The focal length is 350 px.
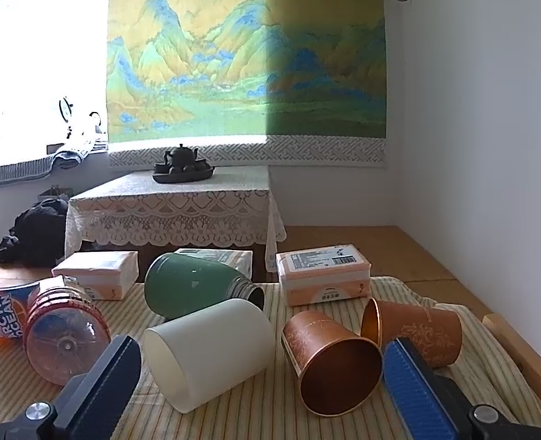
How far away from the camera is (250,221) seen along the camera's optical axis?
3.650 ft

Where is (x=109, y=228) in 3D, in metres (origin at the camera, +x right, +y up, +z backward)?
(-0.554, -0.024, -1.123)

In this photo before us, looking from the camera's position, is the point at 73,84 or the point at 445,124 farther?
the point at 73,84

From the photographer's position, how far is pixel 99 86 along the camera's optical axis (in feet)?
7.252

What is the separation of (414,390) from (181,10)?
74.71 inches

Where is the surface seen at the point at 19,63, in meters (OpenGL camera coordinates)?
(-2.001, 1.309, -2.096)

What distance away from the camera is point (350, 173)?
178.0 cm

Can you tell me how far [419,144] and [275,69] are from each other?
0.782 metres

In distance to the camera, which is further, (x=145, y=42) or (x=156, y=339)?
(x=145, y=42)

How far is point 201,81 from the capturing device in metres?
1.642

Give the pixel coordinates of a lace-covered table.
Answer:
(171, 206)

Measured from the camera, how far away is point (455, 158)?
1.214 m

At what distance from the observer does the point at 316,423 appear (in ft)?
0.799

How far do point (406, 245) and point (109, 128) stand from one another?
161.0cm

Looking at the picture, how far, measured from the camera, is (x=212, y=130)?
1.711 m

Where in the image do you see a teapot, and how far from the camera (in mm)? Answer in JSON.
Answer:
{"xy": [181, 157], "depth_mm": 1331}

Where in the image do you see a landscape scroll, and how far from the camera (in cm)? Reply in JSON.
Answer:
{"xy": [248, 44], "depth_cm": 159.3}

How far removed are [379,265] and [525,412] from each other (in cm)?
112.5

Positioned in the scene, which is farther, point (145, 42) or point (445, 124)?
point (145, 42)

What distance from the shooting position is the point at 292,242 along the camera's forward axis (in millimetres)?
1601
